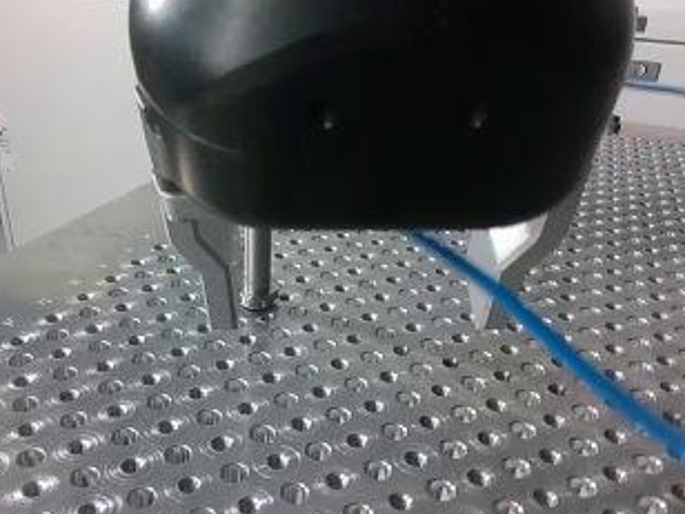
[INFO] the surface at (x=319, y=254) rearward offset from the surface at (x=412, y=446): 129 mm
[INFO] the surface at (x=388, y=248) camera range: 365 mm
[INFO] the surface at (x=388, y=248) ↔ the surface at (x=339, y=477) distance: 176 mm
[INFO] the surface at (x=412, y=446) ↔ the surface at (x=103, y=156) distance: 1388 mm
[INFO] the surface at (x=339, y=477) z distance from camera: 208 mm
[INFO] greater camera distance (the surface at (x=557, y=406), the surface at (x=103, y=156)): the surface at (x=103, y=156)
[INFO] depth to the surface at (x=161, y=285): 311 mm
